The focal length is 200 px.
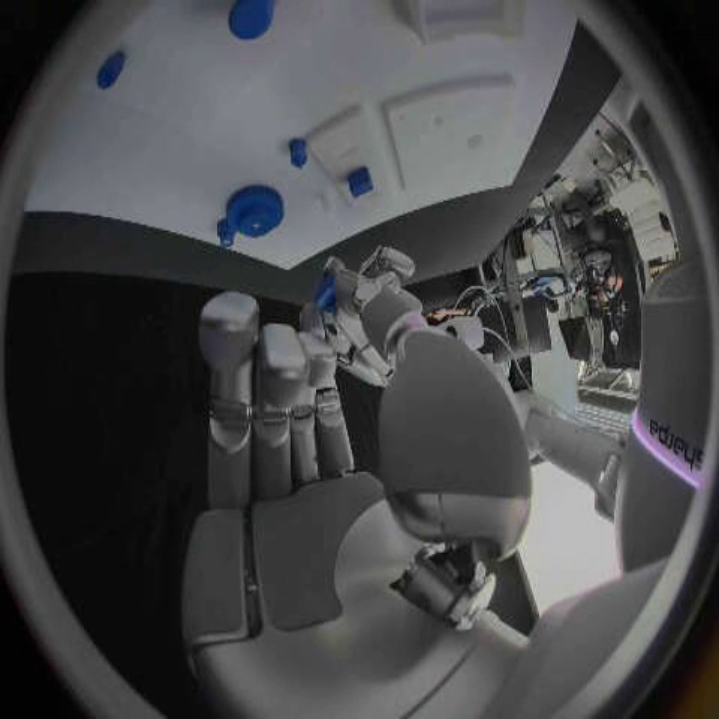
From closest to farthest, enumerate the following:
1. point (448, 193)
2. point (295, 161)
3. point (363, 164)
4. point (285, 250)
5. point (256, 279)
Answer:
point (295, 161) → point (363, 164) → point (448, 193) → point (285, 250) → point (256, 279)

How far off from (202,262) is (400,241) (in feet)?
1.098

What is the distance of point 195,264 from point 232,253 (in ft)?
0.192

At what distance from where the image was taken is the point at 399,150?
0.145 m

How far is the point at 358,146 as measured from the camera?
0.134 m

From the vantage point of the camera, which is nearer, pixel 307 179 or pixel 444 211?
pixel 307 179

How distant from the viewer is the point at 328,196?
19.2 cm

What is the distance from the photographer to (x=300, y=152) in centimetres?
12.0

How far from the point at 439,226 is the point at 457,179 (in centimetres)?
13.1

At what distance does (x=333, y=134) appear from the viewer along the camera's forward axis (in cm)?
11.8

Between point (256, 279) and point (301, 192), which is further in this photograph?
point (256, 279)

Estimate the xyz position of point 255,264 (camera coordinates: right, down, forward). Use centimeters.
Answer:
(-16.0, -12.3, 28.9)

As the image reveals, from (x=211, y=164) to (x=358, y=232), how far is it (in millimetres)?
222

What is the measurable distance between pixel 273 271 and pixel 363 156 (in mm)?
246

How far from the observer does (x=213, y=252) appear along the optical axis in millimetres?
217

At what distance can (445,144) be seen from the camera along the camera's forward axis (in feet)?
0.450

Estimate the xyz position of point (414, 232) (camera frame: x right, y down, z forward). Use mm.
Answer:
(107, -181, 325)

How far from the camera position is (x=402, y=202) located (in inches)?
9.07

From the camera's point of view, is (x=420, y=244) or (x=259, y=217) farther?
(x=420, y=244)

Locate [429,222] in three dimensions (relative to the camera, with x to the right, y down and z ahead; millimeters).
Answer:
(125, -184, 295)

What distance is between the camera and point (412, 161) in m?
0.159

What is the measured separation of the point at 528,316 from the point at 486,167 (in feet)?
4.227

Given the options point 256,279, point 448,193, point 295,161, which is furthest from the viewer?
point 256,279
